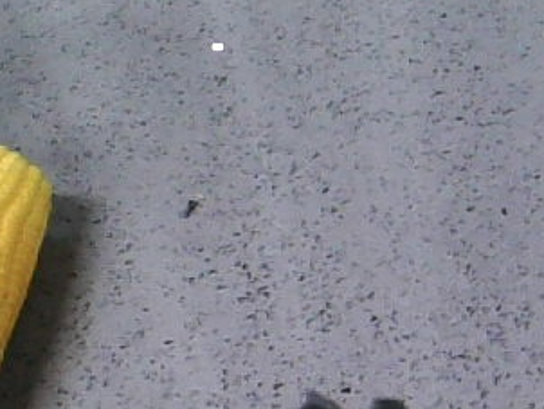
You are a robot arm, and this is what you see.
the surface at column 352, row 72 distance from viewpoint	36.6 cm.
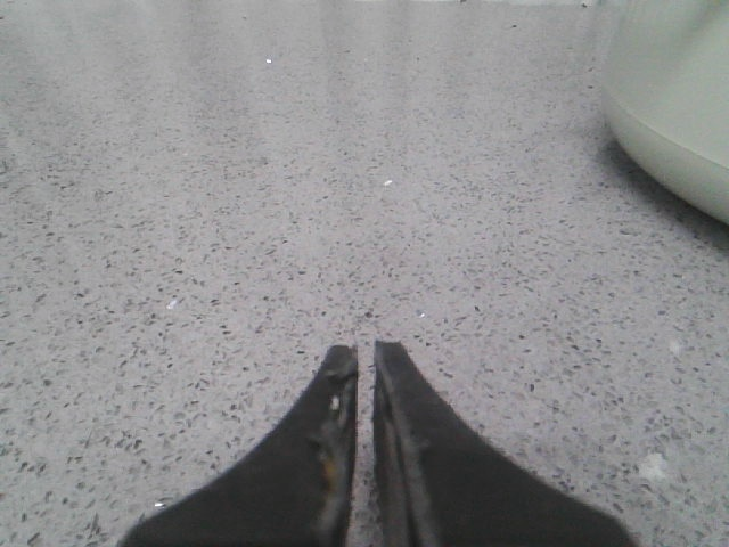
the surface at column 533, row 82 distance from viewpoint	39.5 cm.
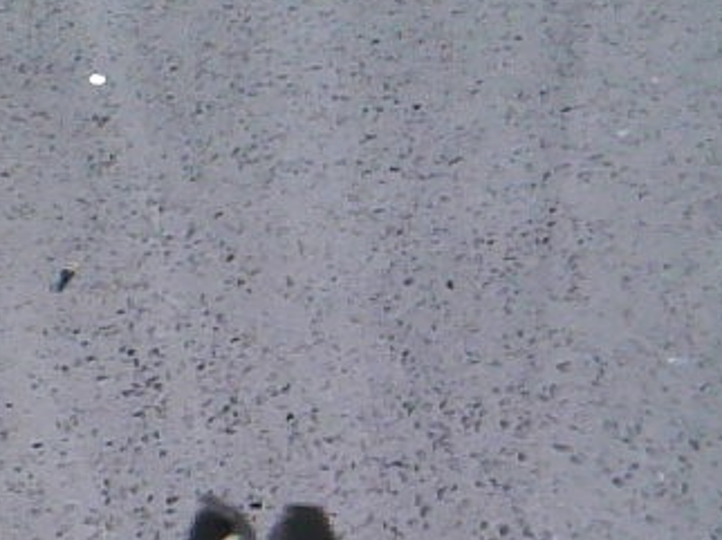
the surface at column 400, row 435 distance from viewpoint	27.7 cm.
